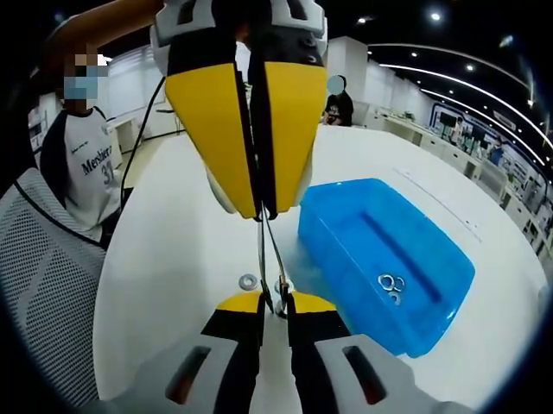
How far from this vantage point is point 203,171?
0.32 metres

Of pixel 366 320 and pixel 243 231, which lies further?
pixel 243 231

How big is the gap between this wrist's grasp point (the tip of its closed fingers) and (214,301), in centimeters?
5.7

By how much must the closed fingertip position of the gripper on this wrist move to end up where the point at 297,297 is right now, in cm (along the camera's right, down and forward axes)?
(0.7, -1.3, -3.0)

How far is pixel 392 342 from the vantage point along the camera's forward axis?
0.07 m

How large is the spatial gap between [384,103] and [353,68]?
4.993 feet

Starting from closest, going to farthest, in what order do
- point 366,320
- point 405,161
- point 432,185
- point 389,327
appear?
point 389,327 < point 366,320 < point 432,185 < point 405,161

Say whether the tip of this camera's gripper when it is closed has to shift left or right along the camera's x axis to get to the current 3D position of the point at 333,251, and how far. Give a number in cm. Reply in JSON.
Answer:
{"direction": "right", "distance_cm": 3.7}

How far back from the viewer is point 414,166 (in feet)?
1.42

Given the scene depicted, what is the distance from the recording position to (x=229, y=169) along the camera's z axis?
0.153 feet

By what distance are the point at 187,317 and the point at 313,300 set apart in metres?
0.10

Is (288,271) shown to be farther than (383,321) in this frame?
Yes

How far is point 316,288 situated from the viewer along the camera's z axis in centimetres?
14.4

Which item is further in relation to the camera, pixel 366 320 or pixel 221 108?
pixel 366 320

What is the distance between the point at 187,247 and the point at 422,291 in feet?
0.82

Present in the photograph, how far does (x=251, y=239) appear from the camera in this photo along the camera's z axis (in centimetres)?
18.8

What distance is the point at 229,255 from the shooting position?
168 mm

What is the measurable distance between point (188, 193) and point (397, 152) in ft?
2.17

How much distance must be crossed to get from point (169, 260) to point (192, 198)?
110mm

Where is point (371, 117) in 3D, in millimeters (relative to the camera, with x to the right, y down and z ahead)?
(1654, -1668, 2660)

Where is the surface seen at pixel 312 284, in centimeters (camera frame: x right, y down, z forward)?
(2.9, 6.4, 14.8)

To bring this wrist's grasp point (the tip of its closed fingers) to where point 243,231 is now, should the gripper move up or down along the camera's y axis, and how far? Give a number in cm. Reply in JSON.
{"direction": "up", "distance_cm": 3.9}

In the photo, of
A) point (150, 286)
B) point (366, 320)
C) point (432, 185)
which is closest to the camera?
point (366, 320)

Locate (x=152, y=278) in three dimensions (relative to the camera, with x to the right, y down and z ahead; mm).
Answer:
(-120, 64, 135)

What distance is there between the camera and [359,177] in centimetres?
32.7

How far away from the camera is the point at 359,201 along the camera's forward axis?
0.688ft

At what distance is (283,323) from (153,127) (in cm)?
461.6
